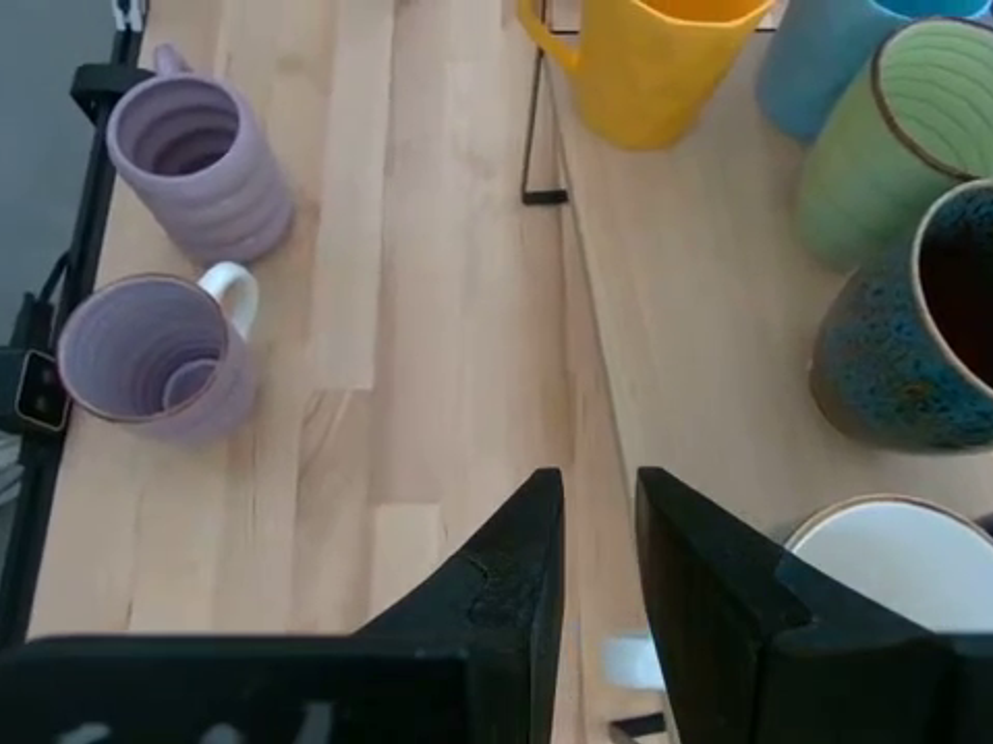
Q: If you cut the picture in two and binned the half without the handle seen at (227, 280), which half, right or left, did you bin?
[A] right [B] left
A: A
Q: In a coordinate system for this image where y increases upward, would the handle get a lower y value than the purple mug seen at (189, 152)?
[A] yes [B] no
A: A
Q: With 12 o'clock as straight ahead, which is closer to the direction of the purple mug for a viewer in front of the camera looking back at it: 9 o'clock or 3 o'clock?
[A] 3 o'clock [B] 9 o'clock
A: A
